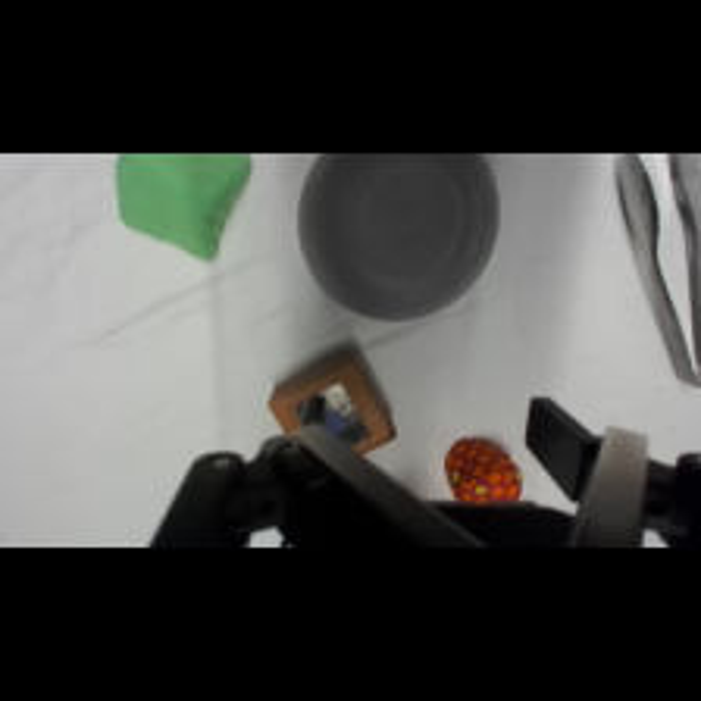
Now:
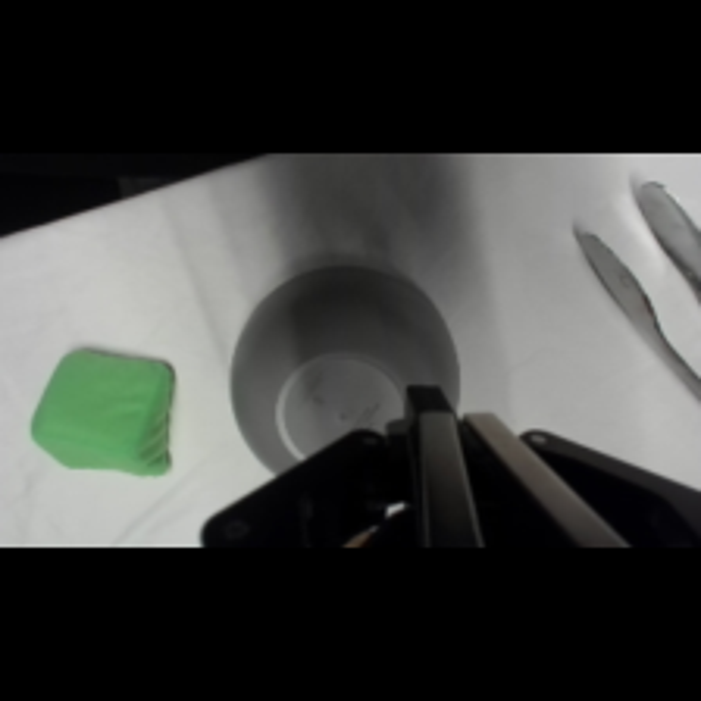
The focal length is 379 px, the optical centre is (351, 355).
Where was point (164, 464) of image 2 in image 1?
[212, 250]
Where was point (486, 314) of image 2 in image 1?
[527, 204]
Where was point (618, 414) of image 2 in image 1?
[598, 328]
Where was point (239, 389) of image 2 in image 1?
[321, 178]
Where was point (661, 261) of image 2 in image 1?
[670, 204]
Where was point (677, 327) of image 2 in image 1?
[664, 265]
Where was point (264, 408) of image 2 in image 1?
[343, 193]
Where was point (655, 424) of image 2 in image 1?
[623, 345]
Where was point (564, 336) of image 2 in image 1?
[580, 245]
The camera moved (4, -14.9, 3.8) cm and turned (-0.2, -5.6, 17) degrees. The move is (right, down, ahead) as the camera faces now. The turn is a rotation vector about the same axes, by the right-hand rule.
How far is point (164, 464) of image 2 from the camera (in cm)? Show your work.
In image 1: (212, 250)
Lens distortion: small
Corrected for the turn = (212, 250) rotated by (0.2, 5.6, -17) degrees = (228, 291)
Parallax in y = 291 - 464 = -173 px
Pixels from centre = 291 - 355 = -64 px
Depth = (focal length * move down - pixels from centre * move ahead) / parallax = (379 * (-14.9) - (-64) * 3.8) / (-173) = (-5647.1 - (-243.2)) / (-173) = -5403.9 / (-173) = 31.2 cm
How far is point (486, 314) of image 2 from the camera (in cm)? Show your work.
In image 1: (527, 204)
Lens distortion: small
Corrected for the turn = (527, 204) rotated by (0.2, 5.6, -17) degrees = (518, 143)
Parallax in y = 143 - 314 = -171 px
Pixels from centre = 143 - 355 = -212 px
Depth = (focal length * move down - pixels from centre * move ahead) / parallax = (379 * (-14.9) - (-212) * 3.8) / (-171) = (-5647.1 - (-805.6)) / (-171) = -4841.5 / (-171) = 28.3 cm
